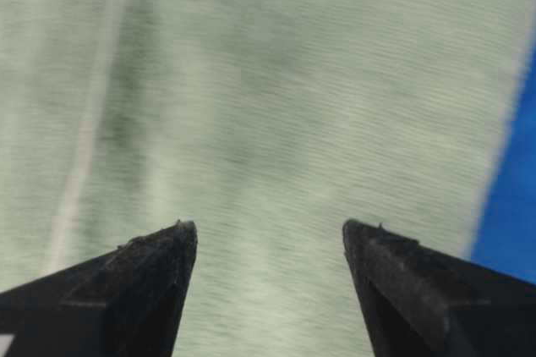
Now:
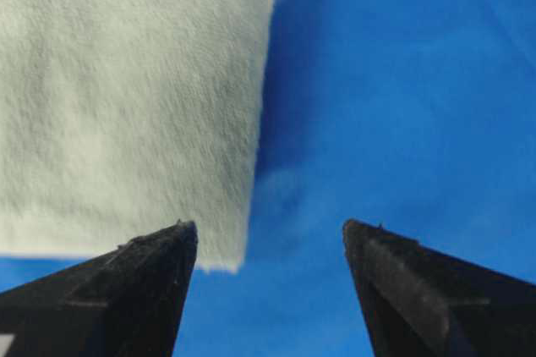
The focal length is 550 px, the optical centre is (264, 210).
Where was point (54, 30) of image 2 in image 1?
[254, 191]
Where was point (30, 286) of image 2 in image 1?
on the gripper
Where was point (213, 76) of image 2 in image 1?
hidden
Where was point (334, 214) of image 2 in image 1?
out of view
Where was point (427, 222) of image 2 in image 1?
out of view
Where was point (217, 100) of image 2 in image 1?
hidden
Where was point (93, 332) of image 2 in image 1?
on the gripper
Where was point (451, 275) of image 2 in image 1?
on the gripper
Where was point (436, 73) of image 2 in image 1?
out of view
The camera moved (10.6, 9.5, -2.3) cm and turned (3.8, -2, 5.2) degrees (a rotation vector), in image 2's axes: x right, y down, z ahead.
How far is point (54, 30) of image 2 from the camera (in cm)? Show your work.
Same point in image 1: (254, 191)
Lens distortion: small
Without the rotation = (254, 191) rotated by (-3.8, 2, -5.2) degrees = (273, 228)
Parallax in x = 273 − 54 = 219 px
Pixels from centre = 273 − 264 = 9 px
Depth = (focal length × move right − pixels from centre × move ahead) / parallax = (550 × 10.6 − 9 × (-2.3)) / 219 = (5830 − (-20.7)) / 219 = 5850.7 / 219 = 26.7 cm
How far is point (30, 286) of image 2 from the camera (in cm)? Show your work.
Same point in image 1: it moves with the camera, so can't triangulate
Estimated depth ≈ 9.7 cm
